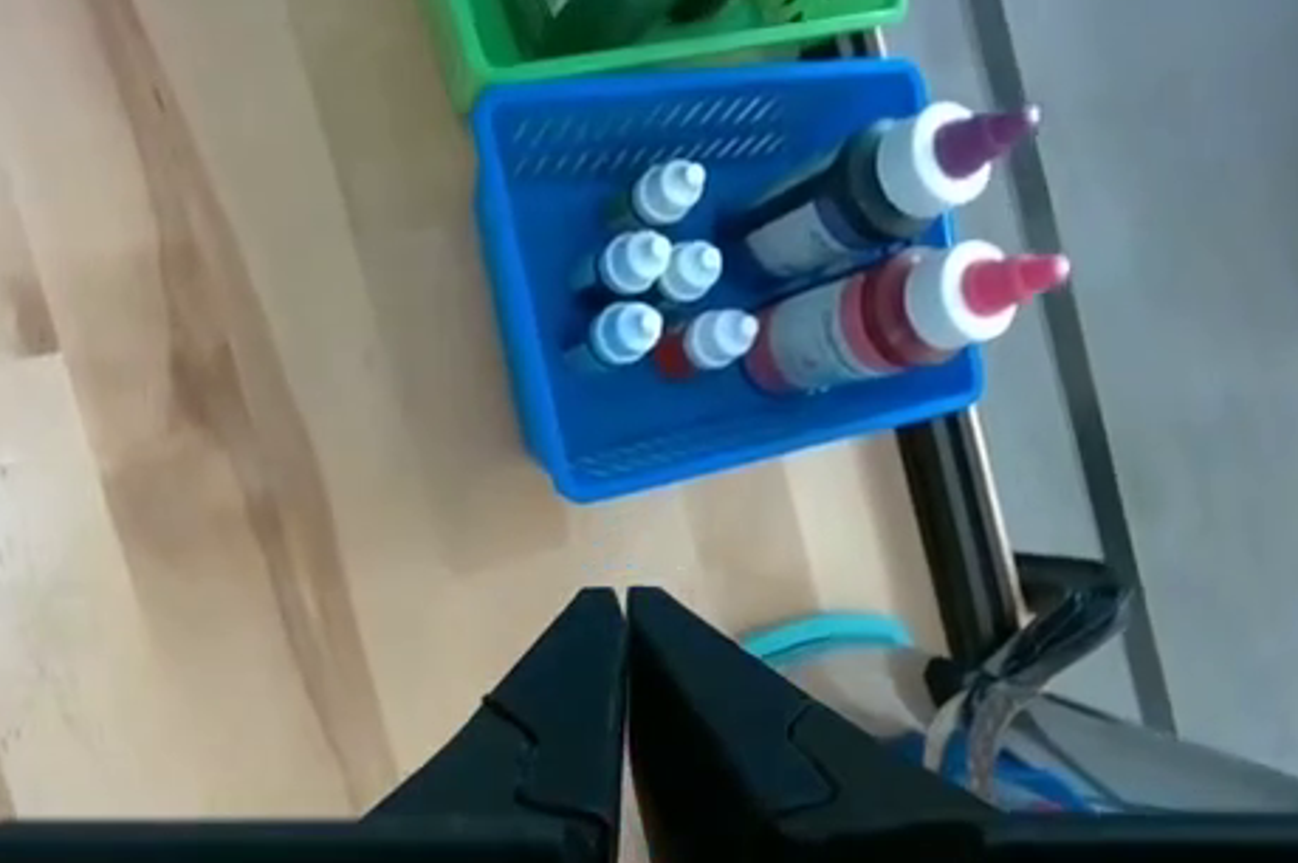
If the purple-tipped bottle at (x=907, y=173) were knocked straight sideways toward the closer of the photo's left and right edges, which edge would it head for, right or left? Right
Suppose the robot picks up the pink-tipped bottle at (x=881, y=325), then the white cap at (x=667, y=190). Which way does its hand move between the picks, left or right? Left
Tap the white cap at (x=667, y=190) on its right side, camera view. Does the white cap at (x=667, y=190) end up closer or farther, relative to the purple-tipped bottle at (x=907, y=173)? Farther
